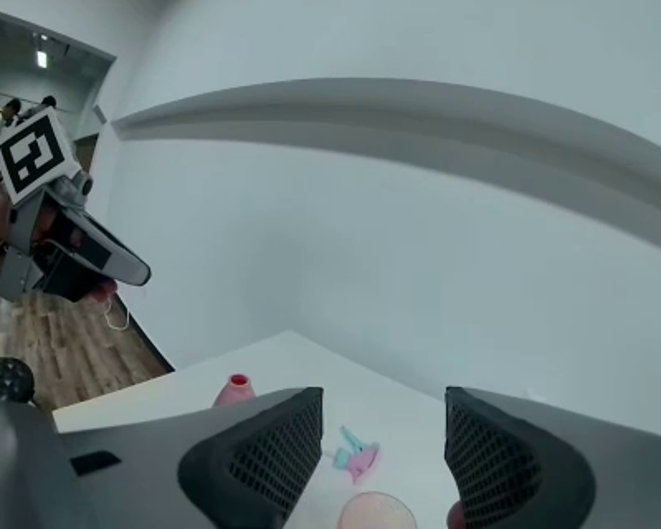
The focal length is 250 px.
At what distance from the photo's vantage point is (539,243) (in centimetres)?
45.0

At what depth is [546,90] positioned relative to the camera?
0.32 meters

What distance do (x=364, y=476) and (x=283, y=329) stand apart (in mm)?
573

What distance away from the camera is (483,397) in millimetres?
76

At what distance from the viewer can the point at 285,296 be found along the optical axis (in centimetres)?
83.6

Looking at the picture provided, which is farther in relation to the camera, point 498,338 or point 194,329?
point 194,329

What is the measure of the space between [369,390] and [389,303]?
9.02 inches

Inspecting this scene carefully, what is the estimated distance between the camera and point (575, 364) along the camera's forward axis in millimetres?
389

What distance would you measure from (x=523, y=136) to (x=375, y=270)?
0.52 m

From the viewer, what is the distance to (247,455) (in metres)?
0.06

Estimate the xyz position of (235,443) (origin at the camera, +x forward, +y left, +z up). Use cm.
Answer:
(5.3, 2.5, -4.3)

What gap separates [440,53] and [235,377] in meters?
0.73

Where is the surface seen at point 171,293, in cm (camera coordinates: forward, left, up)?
(128.8, 86.2, -15.0)

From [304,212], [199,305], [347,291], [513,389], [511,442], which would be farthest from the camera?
[199,305]

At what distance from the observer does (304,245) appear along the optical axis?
796 mm

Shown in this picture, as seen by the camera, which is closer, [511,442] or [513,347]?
[511,442]

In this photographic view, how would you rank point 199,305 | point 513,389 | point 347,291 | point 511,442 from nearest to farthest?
point 511,442 → point 513,389 → point 347,291 → point 199,305

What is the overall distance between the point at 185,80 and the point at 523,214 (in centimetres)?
155.4

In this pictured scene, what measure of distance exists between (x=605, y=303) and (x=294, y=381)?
0.74 m

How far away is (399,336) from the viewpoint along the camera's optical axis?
62.9 centimetres

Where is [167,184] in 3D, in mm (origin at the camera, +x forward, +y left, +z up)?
(1354, 955, 454)

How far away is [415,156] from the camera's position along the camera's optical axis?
613 millimetres

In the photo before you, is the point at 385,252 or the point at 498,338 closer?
the point at 498,338
